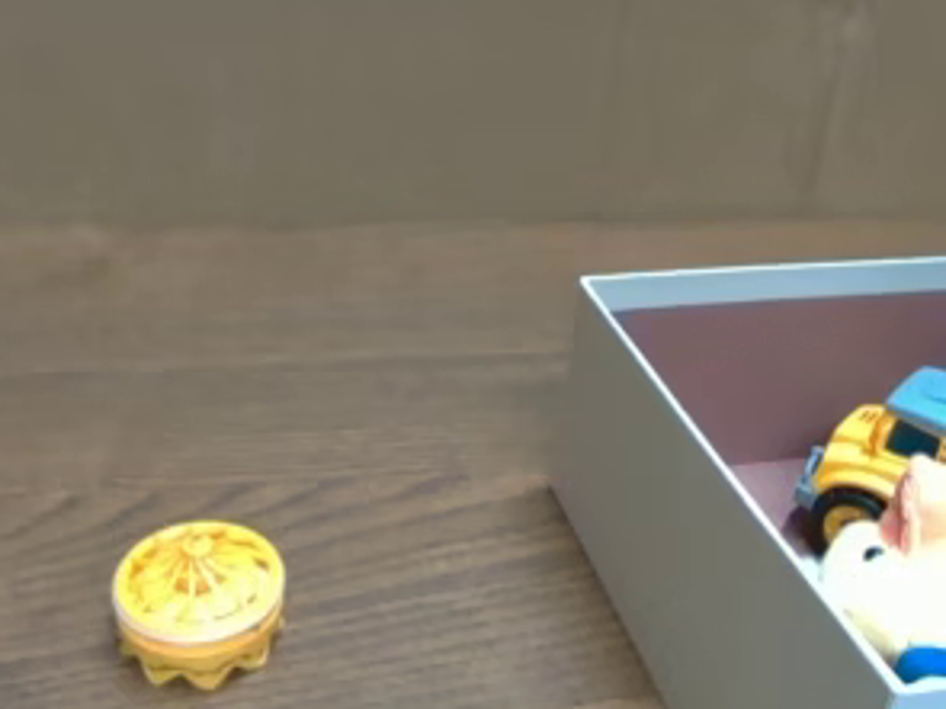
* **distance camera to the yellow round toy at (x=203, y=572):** 318 millimeters
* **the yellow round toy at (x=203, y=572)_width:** 50 millimeters
